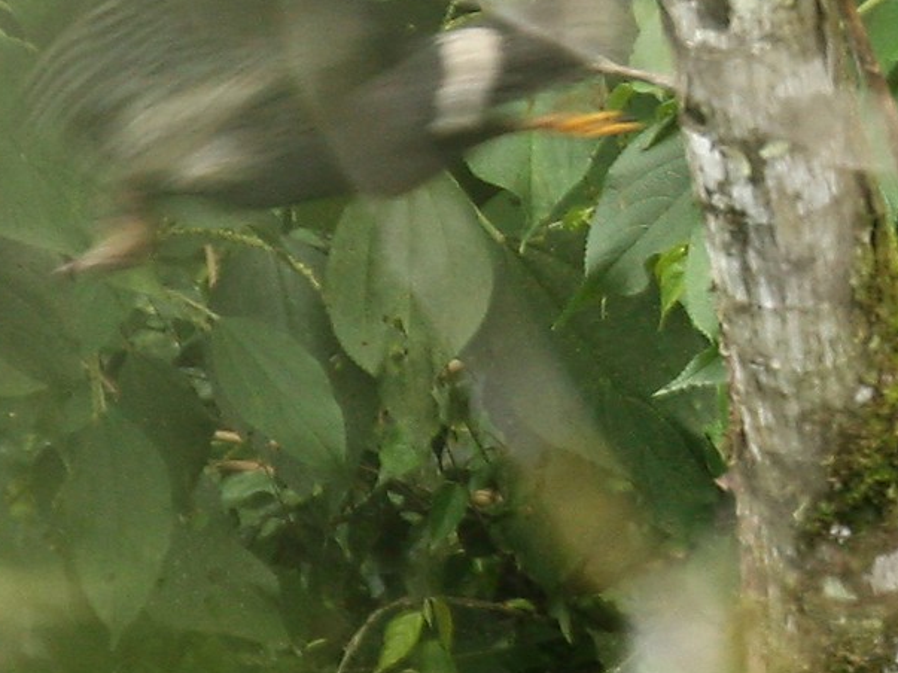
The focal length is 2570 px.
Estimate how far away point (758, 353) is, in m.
0.805
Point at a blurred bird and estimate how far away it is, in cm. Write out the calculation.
Location: (289, 75)
Opposite edges: (32, 91), (621, 42)
Apparent size = √((621 - 32)² + (91 - 42)²) = 591 px
Actual size ≈ 22.2 cm
Distance = focal length · actual size / apparent size = 2570 · 22.2 / 591 = 96.5 cm
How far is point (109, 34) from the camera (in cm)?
100.8
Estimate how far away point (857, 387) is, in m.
0.806
